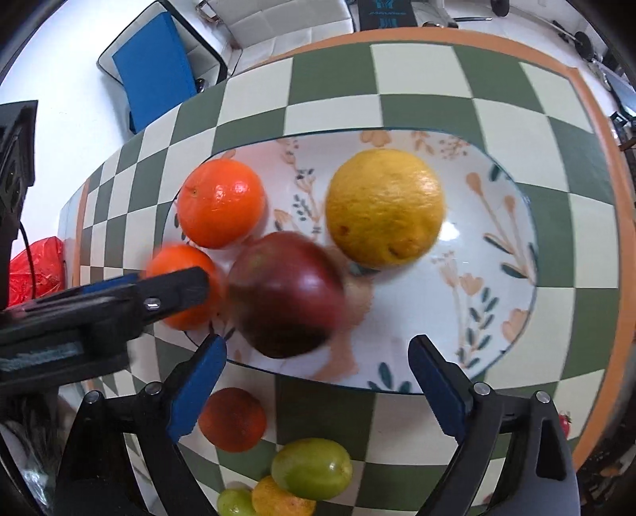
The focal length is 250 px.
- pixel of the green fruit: (312, 468)
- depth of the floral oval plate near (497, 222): 12.0 cm
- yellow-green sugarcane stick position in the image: no yellow-green sugarcane stick in this image
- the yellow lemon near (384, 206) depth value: 9.5 cm
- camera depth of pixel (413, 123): 15.1 cm
